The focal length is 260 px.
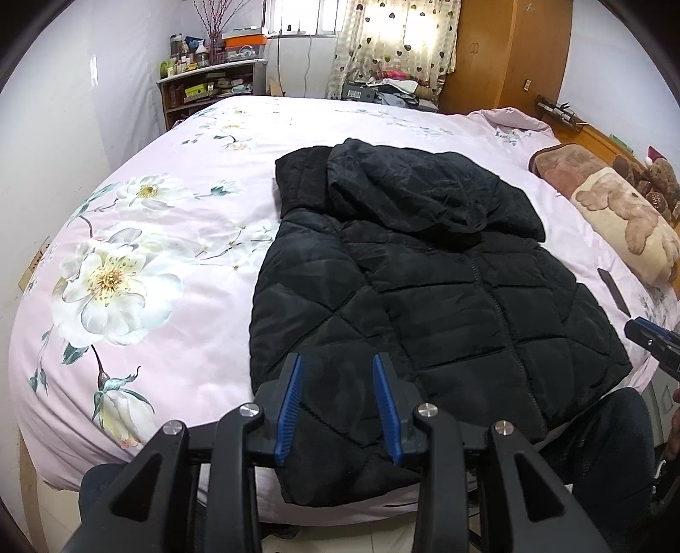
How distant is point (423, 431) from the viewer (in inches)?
2.65

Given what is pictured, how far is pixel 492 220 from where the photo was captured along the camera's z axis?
35.6cm

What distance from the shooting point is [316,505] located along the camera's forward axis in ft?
0.399

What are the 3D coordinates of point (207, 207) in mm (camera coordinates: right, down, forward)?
(-191, -127, 345)

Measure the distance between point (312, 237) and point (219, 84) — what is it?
6.180 feet

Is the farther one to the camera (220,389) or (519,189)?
(519,189)

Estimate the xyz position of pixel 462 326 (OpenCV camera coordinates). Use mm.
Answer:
(121, 33, 223)

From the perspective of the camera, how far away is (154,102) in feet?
3.385

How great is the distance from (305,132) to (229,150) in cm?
23.6

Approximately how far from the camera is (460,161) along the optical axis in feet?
1.290

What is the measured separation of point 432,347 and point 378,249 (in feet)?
0.398

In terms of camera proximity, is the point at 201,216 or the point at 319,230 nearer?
the point at 319,230

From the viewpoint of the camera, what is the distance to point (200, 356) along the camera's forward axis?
20.1 centimetres

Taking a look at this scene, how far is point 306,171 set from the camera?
35.5 centimetres

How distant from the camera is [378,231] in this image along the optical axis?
306 millimetres

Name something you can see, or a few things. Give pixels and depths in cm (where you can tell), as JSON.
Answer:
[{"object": "pink floral bedspread", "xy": [169, 340], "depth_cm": 20.1}, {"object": "cluttered shelf", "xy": [208, 85], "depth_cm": 119.2}, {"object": "heart-print curtain", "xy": [399, 38]}, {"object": "black quilted jacket", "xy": [446, 297], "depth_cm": 24.4}]

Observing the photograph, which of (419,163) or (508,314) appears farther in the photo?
(419,163)

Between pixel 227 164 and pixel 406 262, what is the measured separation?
15.69 inches
